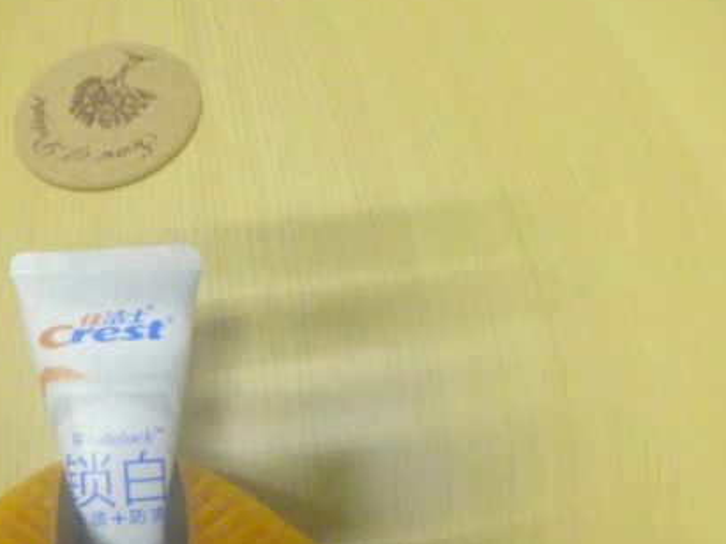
1. Say which is nearer to the lens: the spot at (113, 230) or the white toothpaste tube near (112, 373). Reply in plain English.
The white toothpaste tube near (112, 373), it seems.
2. Where along the depth axis is the coaster near (108, 117), counting from the camera? Reply in plain English.
Roughly 23.8 cm from the viewpoint.
3. How far is the spot at (325, 179) from where the picture was taken? Reply in plain English.
Estimated at 24.1 cm.
